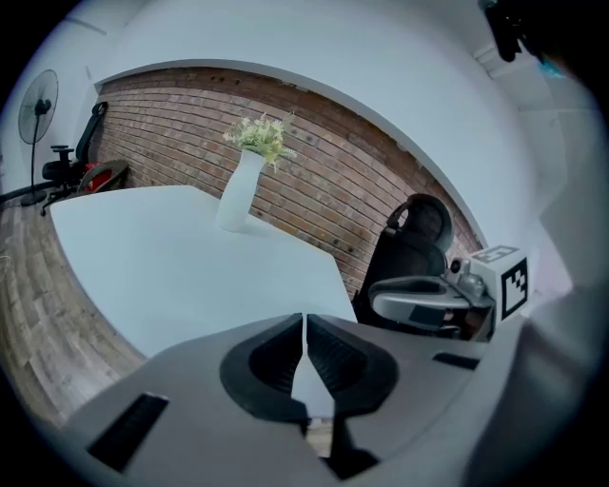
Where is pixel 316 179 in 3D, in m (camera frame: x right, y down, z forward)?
(0.062, -0.321, 0.699)

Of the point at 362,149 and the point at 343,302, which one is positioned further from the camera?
the point at 362,149

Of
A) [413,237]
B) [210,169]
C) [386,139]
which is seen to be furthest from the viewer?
[210,169]

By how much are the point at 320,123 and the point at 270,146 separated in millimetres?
454

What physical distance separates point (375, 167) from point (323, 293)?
69.7cm

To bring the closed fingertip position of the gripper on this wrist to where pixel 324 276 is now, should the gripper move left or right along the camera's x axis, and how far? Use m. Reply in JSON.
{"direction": "right", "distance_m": 0.056}

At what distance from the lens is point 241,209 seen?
1.313ft

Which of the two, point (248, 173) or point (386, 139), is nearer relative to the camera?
point (248, 173)

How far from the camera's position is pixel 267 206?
74.4 cm

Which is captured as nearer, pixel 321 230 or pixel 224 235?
pixel 224 235

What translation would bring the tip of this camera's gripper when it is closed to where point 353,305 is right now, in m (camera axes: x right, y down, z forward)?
(0.207, 0.226, 0.469)

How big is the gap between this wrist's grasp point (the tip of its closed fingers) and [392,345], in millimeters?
69

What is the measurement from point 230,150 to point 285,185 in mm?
363

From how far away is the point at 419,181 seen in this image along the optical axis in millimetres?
684

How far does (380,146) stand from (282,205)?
61.9 cm

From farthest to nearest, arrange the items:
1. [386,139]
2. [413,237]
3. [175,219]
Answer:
[386,139], [413,237], [175,219]

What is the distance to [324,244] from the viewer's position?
81.8cm

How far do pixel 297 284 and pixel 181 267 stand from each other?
9.89 inches

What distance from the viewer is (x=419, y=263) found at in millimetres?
339

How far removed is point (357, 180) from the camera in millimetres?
698

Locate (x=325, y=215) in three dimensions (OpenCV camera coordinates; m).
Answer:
(0.117, -0.143, 0.761)

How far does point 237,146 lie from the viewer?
0.309 m

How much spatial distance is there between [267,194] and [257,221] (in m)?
0.199

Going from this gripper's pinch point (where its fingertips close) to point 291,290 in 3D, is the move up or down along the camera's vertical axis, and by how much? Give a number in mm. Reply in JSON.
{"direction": "down", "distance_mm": 57}

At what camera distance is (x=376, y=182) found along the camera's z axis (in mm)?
699

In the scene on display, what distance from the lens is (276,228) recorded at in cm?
63.4

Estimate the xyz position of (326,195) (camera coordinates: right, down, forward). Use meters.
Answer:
(0.118, -0.243, 0.726)
